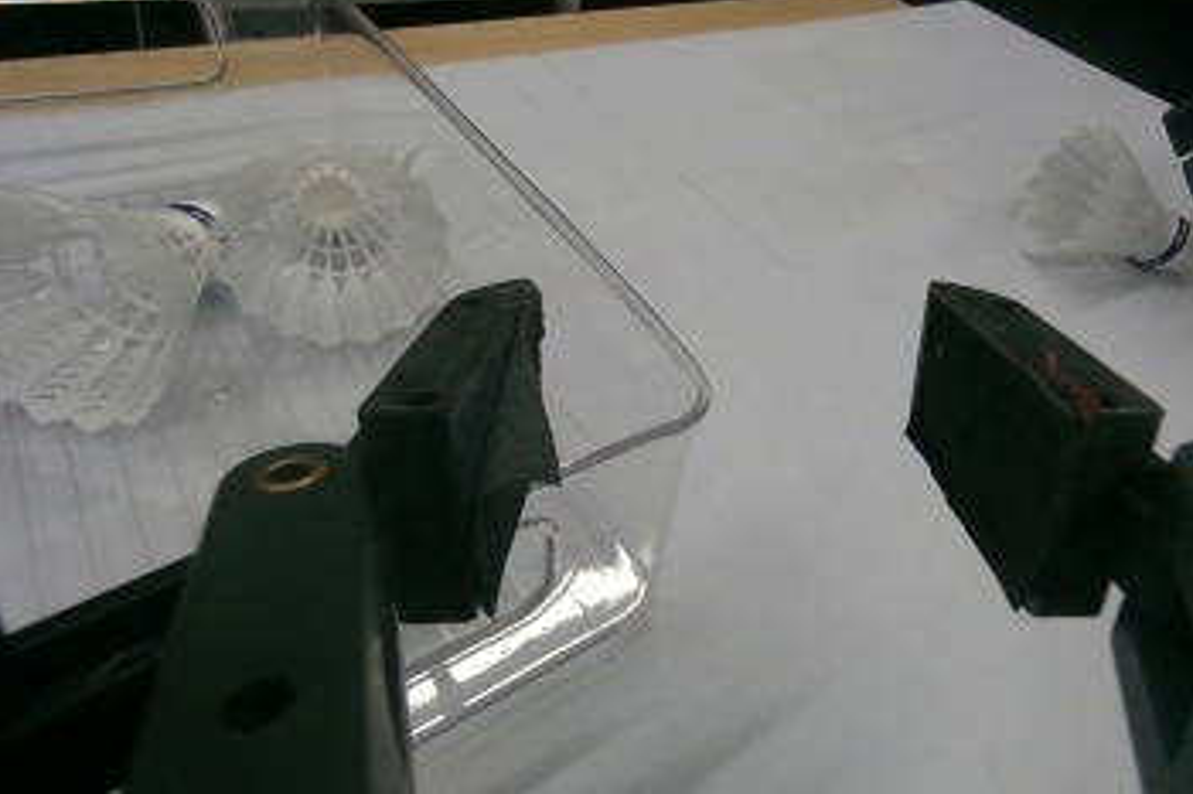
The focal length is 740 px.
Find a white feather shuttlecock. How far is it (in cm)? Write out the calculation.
Location: (86, 270)
Opposite edges: (75, 422), (95, 202)
Apparent span = √((95 − 75)² + (422 − 202)²) = 221 px
True span ≈ 6.2 cm
Depth = focal length × true span / apparent span = 740 × 6.2 / 221 = 20.8 cm
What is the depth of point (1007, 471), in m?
0.087
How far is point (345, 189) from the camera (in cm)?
25.8
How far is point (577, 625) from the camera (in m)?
0.172
